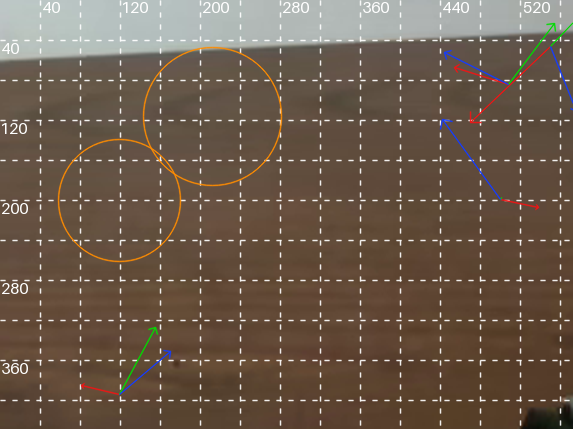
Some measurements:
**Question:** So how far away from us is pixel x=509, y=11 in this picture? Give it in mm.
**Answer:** 646

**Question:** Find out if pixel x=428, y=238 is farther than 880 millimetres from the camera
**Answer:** Nope.

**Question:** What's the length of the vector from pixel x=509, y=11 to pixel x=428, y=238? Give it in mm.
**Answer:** 303

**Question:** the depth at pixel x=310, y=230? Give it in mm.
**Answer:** 419

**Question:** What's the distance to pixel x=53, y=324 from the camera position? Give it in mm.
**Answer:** 345

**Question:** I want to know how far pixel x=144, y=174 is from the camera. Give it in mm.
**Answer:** 455

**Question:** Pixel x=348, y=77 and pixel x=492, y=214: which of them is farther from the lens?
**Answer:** pixel x=348, y=77

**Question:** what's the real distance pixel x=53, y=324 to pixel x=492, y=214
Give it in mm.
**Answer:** 242

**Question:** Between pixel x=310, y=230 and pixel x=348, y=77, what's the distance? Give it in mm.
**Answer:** 195

